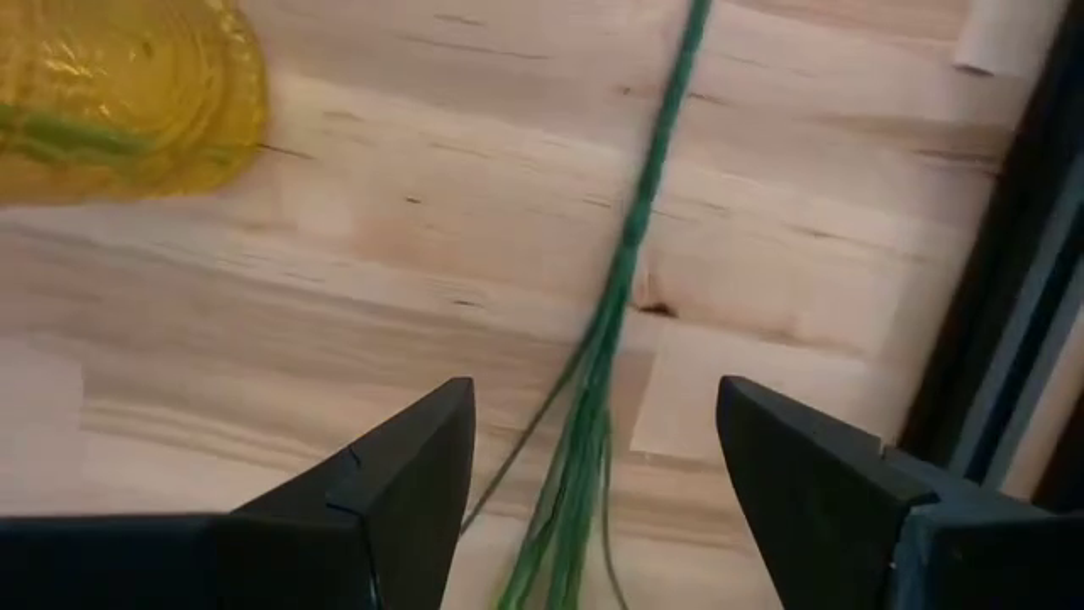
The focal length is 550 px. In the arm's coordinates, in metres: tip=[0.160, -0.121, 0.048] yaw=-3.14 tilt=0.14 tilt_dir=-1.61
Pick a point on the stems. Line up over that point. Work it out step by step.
Stems: at (602, 390)
Going straight down, the gripper lands at: (586, 321)
Gap right in the image ~ 0.005 m
Gap up in the image ~ -0.022 m
Image right, in the arm's axes = (cos(yaw), sin(yaw)) = (cos(-3.14), sin(-3.14)) = (-1.000, -0.002)
Image up, in the arm's axes = (-sin(yaw), cos(yaw)) = (0.002, -1.000)
Move = gap right * image right + gap up * image up = 0.005 * (-1.000, -0.002) + (-0.022) * (0.002, -1.000) = (-0.005, 0.022) m
Goal = tip + move = (0.160, -0.121) + (-0.005, 0.022) = (0.155, -0.099) m
Distance to move = sqrt((-0.005)**2 + 0.022**2) = 0.023 m
Lined up to begin with (within 0.02 m)? 0.023 >= 0.02, so no
